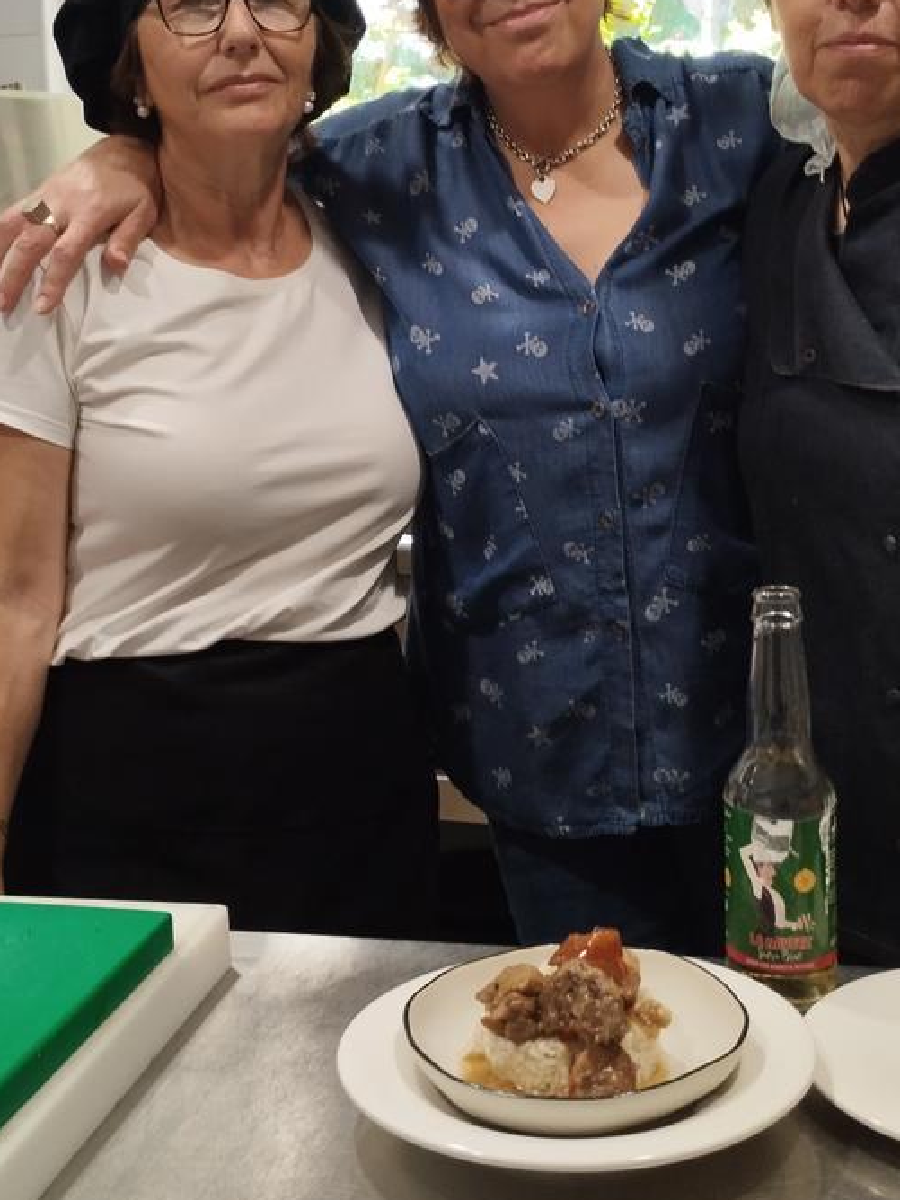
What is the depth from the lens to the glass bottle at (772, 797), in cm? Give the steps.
Edge pixels: (783, 585), (783, 995)
Actual size across the view ≈ 22.7 cm
Apparent size = 995 − 585 = 410 px
Focal length ≈ 1670 px
Depth = focal length × actual size ÷ apparent size = 1670 × 22.7 ÷ 410 = 92.5 cm
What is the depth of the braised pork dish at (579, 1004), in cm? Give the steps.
Edge pixels: (478, 1018), (671, 1018)
Actual size across the view ≈ 9.3 cm
Apparent size = 671 − 478 = 193 px
Depth = focal length × actual size ÷ apparent size = 1670 × 9.3 ÷ 193 = 80.5 cm
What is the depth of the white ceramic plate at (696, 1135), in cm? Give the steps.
Edge pixels: (338, 1078), (814, 1063)
Actual size across the view ≈ 22.3 cm
Apparent size = √((814 − 338)² + (1078 − 1063)²) = 476 px
Depth = focal length × actual size ÷ apparent size = 1670 × 22.3 ÷ 476 = 78.2 cm
